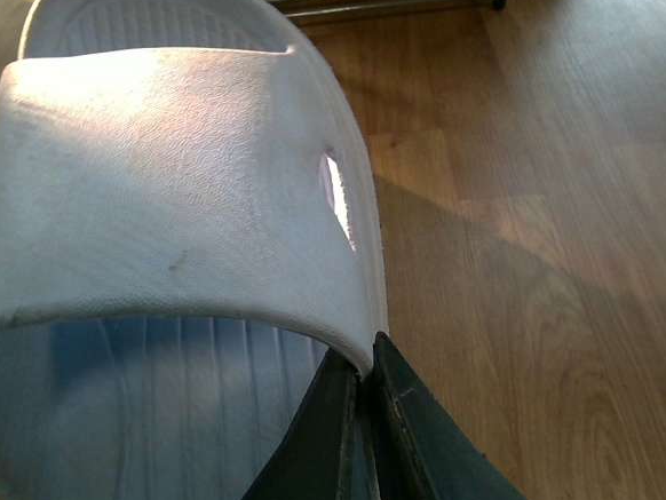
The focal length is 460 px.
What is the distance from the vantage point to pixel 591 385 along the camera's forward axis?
1.468 ft

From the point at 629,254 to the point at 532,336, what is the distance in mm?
155

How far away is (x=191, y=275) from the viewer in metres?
0.071

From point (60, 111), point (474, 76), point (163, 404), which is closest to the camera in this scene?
point (60, 111)

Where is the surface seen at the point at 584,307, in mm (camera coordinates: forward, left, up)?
(487, -267, -61)

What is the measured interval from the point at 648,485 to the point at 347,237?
0.454 metres

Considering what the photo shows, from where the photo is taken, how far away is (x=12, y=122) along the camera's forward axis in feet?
0.300

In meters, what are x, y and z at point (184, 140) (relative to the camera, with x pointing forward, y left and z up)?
(0.086, 0.028, 0.021)

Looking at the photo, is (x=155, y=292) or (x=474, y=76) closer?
(x=155, y=292)

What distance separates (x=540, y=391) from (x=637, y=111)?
1.358ft

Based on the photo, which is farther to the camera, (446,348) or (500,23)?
(500,23)

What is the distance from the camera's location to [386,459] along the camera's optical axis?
0.254 feet

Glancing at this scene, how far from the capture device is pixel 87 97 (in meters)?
0.093

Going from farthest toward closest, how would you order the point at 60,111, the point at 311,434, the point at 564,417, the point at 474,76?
1. the point at 474,76
2. the point at 564,417
3. the point at 60,111
4. the point at 311,434

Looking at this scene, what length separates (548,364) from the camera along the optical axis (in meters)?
0.461

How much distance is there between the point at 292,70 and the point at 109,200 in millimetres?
54

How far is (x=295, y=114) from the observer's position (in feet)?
0.335

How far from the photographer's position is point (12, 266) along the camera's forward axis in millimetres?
72

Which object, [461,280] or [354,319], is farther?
[461,280]

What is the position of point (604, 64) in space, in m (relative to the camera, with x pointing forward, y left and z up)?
(0.656, -0.392, 0.268)

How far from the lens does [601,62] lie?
659 mm

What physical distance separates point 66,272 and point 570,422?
0.476 m
